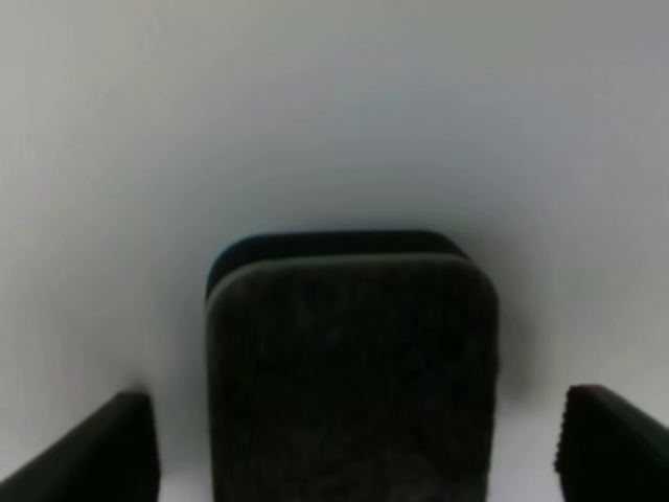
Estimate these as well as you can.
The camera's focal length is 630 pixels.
Q1. If you stretched a string from point 269,217 straight to point 429,91, how long would it be in centimeters? Tell me briefly.
A1. Approximately 3.6 centimeters.

Q2. What depth would a depth sensor at the camera report for point 396,427 in centimeters? Tell me briefly.
A2. 11.1 centimeters or so.

Q3. How far does the camera sit from point 269,217 in centimeters? Tell me briefly.
A3. That's 11.5 centimeters.

Q4. Estimate the distance from the camera to point 615,142. Report lengths in centimeters. Tell me briefly.
A4. Somewhere near 12.2 centimeters.

Q5. Estimate the distance from the camera to point 429,91. Report lengths in centimeters. Tell me briefly.
A5. Somewhere near 11.3 centimeters.

Q6. Depth to point 514,143, please. Report lengths in centimeters. Tell me briefly.
A6. Approximately 11.9 centimeters.

Q7. Point 353,222 — depth in centimeters? Tell me briefly.
A7. Somewhere near 12.0 centimeters.

